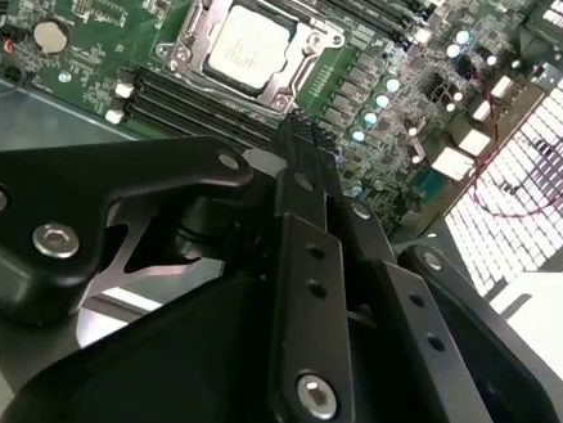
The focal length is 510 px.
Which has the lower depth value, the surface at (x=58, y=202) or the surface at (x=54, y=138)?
The surface at (x=58, y=202).
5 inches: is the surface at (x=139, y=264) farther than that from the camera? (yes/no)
No.
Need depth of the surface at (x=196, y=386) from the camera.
2.6 inches.
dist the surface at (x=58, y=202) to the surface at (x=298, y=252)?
1.6 inches.
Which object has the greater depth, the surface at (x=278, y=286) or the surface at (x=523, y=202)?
The surface at (x=523, y=202).
